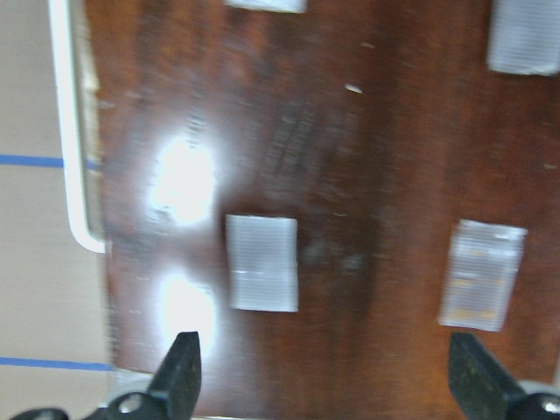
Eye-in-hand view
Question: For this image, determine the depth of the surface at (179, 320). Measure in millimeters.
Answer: Approximately 224 millimeters.

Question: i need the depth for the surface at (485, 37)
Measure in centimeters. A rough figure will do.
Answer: Approximately 19 centimeters.

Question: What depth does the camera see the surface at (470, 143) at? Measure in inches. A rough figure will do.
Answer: Approximately 8 inches.

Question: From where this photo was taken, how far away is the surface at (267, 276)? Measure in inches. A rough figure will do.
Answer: Approximately 8 inches.

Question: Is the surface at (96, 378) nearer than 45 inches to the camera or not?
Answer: Yes.

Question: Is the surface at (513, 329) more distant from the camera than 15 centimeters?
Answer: Yes.

